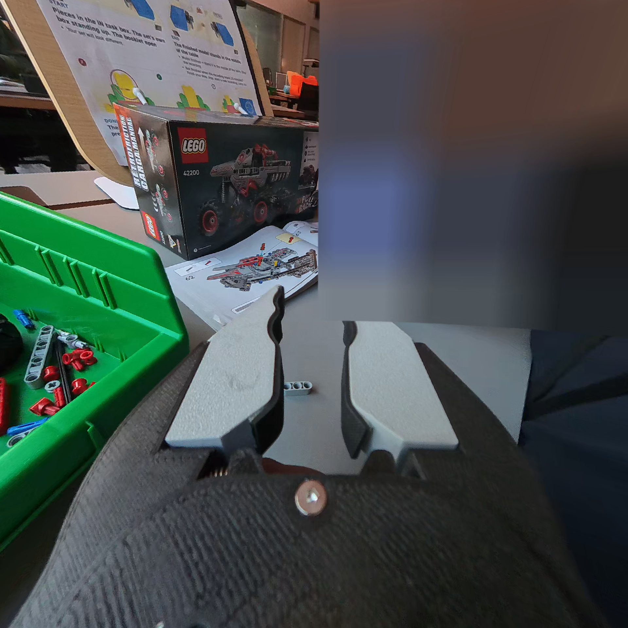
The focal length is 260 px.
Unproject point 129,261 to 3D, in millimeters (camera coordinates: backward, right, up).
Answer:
(-144, -101, 29)

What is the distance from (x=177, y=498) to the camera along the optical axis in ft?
0.16

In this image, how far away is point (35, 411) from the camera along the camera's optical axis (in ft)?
0.52

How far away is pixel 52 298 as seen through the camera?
0.623 ft

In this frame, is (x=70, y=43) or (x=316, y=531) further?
(x=70, y=43)

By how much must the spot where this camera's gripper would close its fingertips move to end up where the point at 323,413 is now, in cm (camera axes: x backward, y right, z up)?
(-4.3, 0.7, -8.9)

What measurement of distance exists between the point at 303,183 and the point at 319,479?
1.455ft

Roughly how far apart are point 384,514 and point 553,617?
2.5cm

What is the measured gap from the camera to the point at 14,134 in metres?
1.14

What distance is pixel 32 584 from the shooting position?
0.11m

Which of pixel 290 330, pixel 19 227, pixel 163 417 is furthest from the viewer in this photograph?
pixel 290 330

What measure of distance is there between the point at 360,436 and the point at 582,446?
10.02 inches

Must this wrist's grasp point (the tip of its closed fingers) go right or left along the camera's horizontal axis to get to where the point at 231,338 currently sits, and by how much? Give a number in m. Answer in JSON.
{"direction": "left", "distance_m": 0.030}

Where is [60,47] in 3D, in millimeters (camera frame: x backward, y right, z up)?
(-271, -260, 273)

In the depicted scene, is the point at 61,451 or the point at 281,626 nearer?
the point at 281,626

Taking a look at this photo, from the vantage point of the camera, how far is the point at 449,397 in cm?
7.4

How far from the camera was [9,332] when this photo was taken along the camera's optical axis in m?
0.18

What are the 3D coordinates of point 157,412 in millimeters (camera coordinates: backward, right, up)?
(-70, -42, -26)

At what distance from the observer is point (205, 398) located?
73 millimetres

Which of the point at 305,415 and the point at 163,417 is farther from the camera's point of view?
the point at 305,415

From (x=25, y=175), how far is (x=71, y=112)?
272 millimetres

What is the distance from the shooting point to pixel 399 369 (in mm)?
83

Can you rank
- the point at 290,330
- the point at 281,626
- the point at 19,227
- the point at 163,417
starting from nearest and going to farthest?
the point at 281,626 < the point at 163,417 < the point at 19,227 < the point at 290,330

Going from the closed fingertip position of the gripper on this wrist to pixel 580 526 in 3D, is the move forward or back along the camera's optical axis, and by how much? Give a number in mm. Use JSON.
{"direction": "forward", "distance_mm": 44}

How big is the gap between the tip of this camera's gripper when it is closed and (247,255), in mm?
216

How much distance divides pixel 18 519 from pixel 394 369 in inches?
6.34
